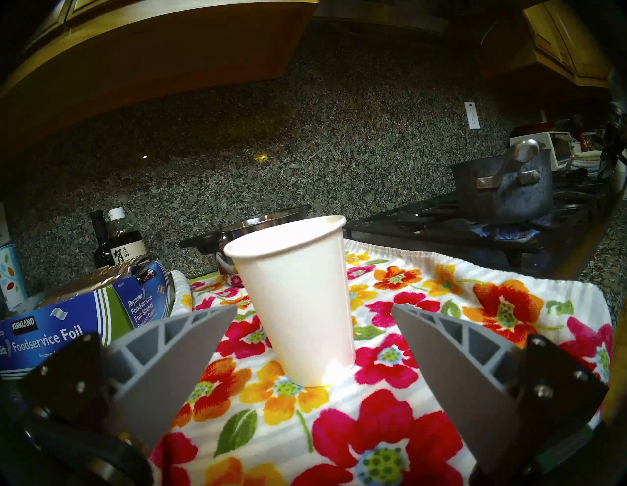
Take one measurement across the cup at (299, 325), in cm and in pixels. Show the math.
Real size ≈ 12.7 cm
Endpoints: (283, 224), (310, 386)
Size in the image = √((310 - 283)² + (386 - 224)²) = 164 px
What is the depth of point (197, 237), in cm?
34.6
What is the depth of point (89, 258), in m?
0.49
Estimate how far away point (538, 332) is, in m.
0.14
